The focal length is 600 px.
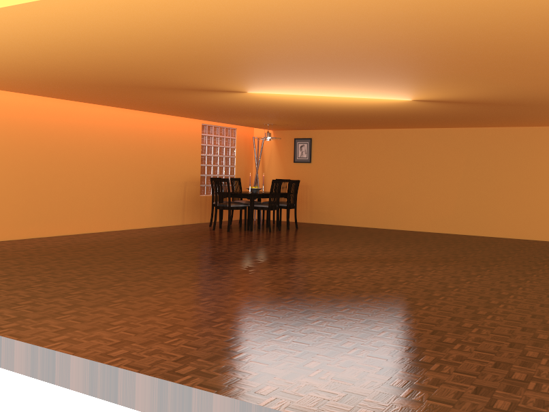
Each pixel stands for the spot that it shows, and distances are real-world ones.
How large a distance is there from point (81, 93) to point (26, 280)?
2.65 m

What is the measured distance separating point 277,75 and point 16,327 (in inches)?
112

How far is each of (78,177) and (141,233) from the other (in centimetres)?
115

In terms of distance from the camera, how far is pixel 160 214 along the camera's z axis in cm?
949

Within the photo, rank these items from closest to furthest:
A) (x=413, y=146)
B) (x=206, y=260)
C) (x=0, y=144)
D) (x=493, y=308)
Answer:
(x=493, y=308) → (x=206, y=260) → (x=0, y=144) → (x=413, y=146)

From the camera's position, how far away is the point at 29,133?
24.0ft

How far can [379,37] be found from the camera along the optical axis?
3.57 m

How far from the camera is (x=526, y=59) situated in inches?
162

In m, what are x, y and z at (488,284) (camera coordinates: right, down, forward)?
(1.82, 0.67, 5.20)

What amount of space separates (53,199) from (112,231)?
1.09 meters

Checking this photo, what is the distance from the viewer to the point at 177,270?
17.8 ft

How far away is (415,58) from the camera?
416cm

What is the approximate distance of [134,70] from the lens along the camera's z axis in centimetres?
495

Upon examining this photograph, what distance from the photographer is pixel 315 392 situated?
2504 mm

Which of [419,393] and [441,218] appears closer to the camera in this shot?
[419,393]

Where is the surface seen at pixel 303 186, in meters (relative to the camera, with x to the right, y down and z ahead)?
(0.54, -0.36, 11.22)

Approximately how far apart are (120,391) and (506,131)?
8.18 meters

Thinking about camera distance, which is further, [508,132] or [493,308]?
[508,132]

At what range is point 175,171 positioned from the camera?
384 inches

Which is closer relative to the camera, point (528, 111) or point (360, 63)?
point (360, 63)

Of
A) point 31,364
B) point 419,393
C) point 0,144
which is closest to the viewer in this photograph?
point 419,393

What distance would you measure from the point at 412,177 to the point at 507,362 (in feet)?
24.2

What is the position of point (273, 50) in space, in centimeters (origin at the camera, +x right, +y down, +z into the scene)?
(-1, -104, 402)
